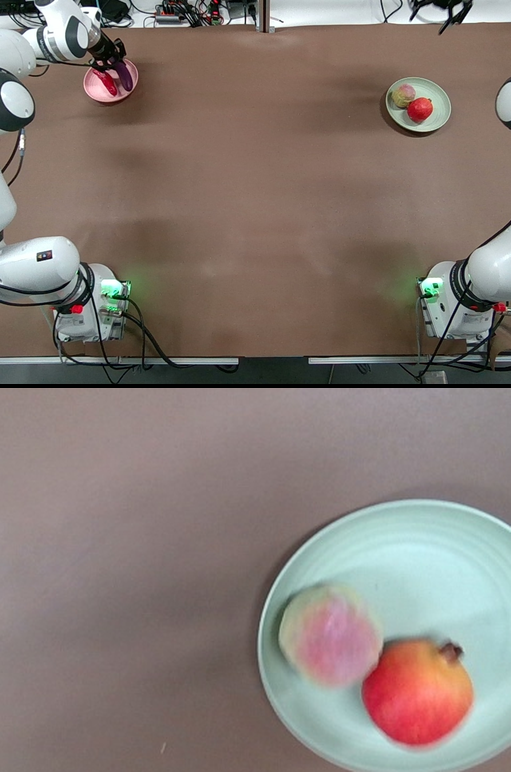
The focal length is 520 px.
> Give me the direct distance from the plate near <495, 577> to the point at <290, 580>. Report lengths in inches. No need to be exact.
about 6in
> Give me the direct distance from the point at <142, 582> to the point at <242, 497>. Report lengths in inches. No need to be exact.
about 4in
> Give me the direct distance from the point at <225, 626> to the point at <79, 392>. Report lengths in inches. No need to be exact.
about 9in
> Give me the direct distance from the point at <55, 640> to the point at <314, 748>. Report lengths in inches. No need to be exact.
about 10in
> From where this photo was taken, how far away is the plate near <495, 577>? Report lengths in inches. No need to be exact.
about 16in
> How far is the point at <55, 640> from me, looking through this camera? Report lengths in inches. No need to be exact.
about 18in
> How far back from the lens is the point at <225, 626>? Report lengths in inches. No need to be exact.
about 17in
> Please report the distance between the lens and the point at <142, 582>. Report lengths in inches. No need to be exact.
about 17in
